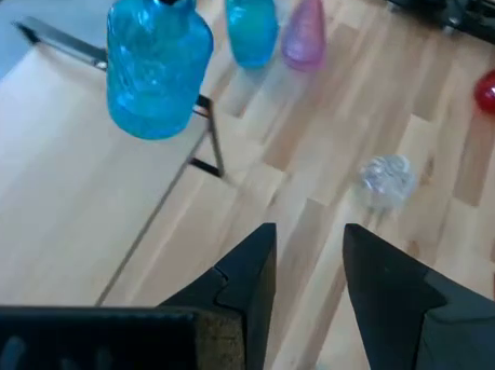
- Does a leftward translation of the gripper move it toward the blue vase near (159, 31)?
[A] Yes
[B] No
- [A] Yes
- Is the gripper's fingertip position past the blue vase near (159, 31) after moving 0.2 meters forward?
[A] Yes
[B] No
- [A] Yes
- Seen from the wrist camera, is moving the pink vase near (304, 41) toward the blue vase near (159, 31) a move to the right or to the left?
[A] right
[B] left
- [B] left
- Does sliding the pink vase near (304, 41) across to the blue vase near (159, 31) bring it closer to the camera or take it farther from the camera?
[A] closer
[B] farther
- [A] closer
